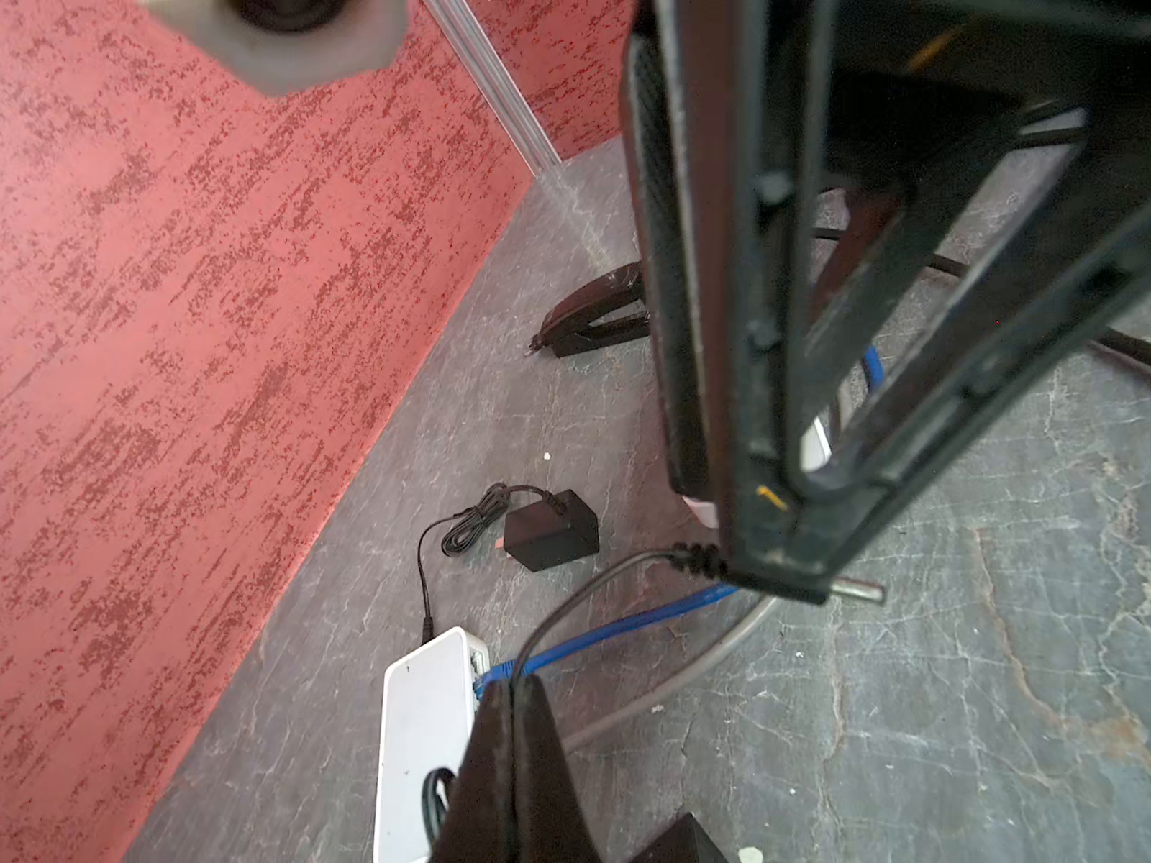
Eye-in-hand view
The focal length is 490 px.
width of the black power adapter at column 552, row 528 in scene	3.9 cm
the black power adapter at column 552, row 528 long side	6.0 cm
